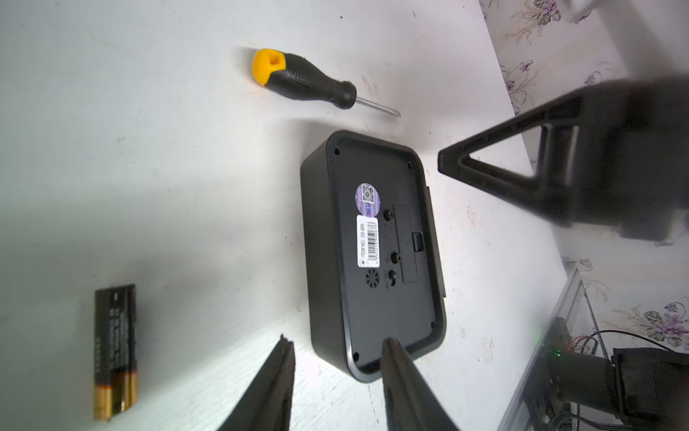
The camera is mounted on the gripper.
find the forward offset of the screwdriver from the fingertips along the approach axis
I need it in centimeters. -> 12.0cm
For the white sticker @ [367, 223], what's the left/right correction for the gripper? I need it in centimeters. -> right by 1.8cm
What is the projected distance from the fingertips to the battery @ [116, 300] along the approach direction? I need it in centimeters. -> 1.5cm
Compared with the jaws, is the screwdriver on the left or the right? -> left
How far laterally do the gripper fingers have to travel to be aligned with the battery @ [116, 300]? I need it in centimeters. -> left by 9.8cm
